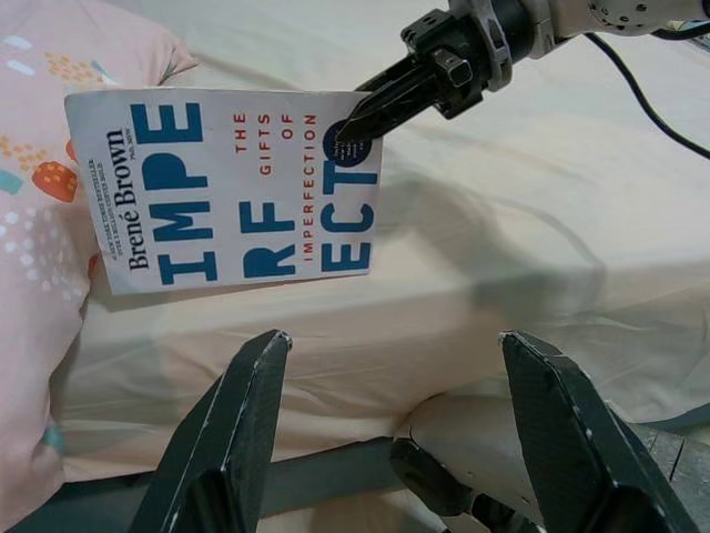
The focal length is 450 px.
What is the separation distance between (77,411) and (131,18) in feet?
1.77

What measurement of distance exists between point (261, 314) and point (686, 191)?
1.420 feet

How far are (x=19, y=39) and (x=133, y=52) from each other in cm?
16.5

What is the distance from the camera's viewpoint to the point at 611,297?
1.335 ft

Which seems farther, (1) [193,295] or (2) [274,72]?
(2) [274,72]

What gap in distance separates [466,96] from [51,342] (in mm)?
298

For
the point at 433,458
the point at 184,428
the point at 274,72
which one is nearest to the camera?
the point at 184,428

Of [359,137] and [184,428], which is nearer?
[184,428]

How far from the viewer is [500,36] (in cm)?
27.1

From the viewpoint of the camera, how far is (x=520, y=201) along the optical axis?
1.397ft

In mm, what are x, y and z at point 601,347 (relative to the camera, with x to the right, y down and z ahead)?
(244, 82, 451)

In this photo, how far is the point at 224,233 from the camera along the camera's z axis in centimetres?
30.2

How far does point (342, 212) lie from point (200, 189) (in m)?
0.10

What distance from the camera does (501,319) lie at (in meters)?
0.38

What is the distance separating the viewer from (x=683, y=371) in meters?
0.52

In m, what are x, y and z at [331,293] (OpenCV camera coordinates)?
(-0.020, 0.021, 0.338)

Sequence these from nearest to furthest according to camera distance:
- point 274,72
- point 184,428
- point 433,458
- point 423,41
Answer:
point 184,428, point 423,41, point 433,458, point 274,72

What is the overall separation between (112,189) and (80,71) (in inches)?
9.24

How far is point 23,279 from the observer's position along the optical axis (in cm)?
26.4

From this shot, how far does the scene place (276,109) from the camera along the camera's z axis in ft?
0.90

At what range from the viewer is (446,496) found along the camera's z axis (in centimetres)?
38.5

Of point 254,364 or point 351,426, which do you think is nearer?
point 254,364

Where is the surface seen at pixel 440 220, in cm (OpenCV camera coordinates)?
(7.3, -4.0, 40.1)
